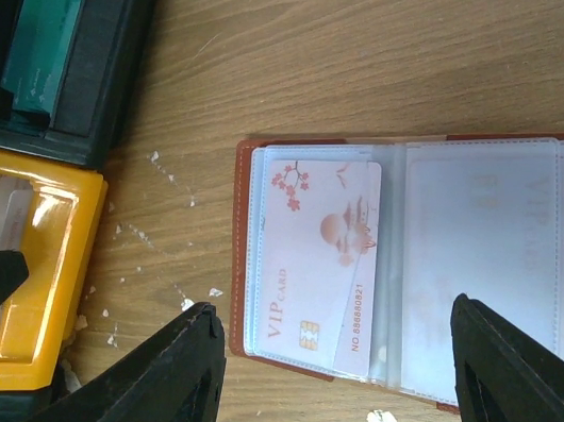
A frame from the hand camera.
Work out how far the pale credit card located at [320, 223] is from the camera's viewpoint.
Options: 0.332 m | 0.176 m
0.176 m

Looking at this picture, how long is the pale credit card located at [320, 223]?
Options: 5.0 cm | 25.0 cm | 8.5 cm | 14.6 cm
8.5 cm

